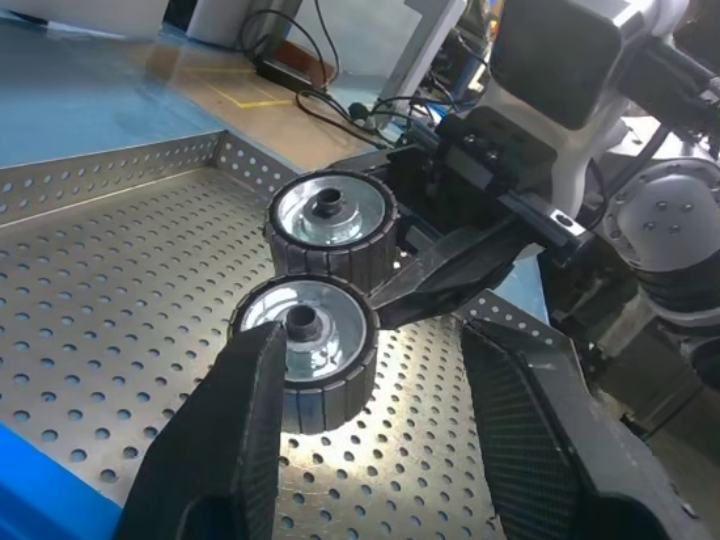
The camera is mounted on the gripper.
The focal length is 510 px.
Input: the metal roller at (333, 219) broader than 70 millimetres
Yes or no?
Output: no
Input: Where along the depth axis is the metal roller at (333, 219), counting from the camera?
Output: around 146 millimetres
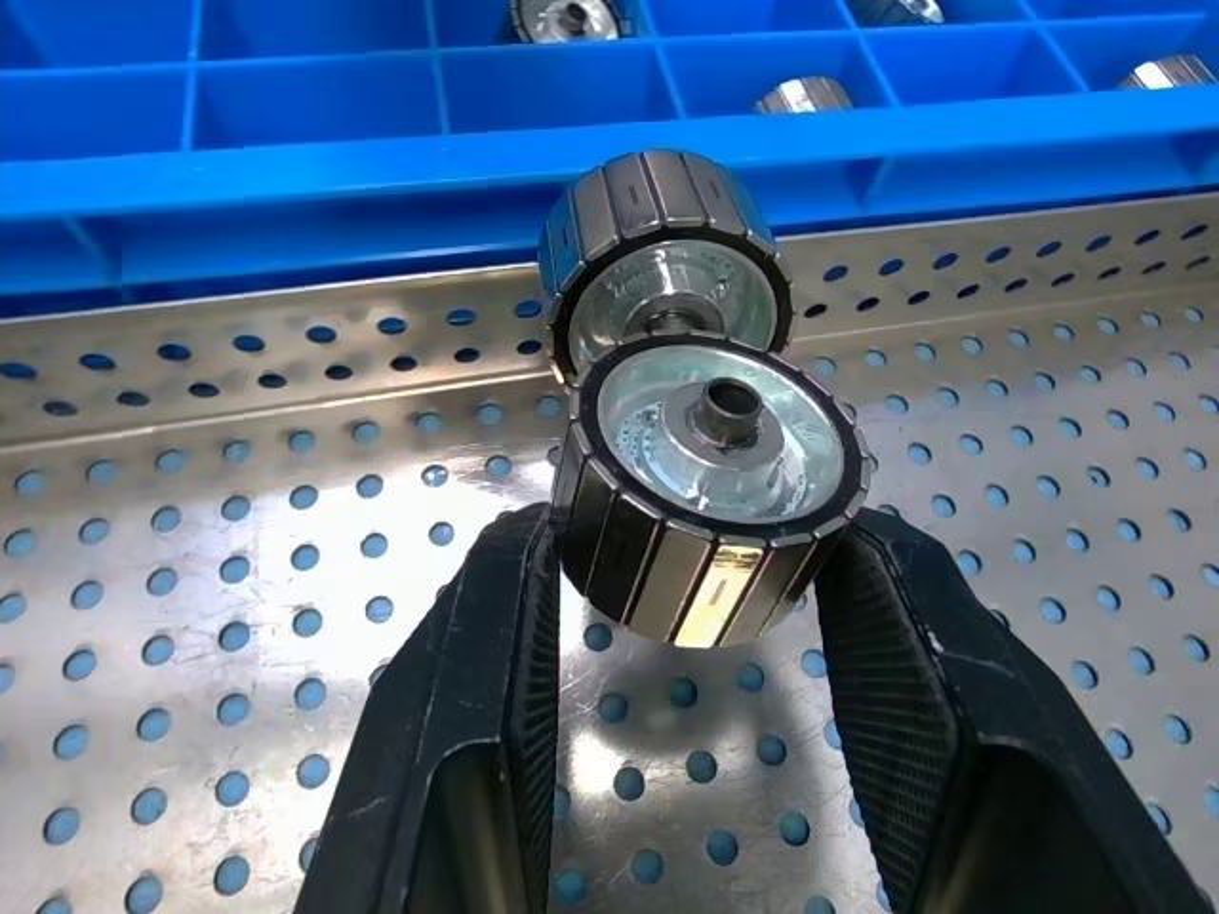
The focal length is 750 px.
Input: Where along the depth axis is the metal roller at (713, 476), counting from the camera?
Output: around 84 millimetres
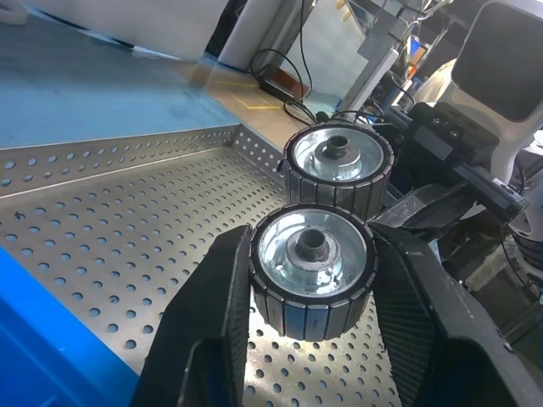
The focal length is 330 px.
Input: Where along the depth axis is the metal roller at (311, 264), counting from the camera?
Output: around 95 millimetres
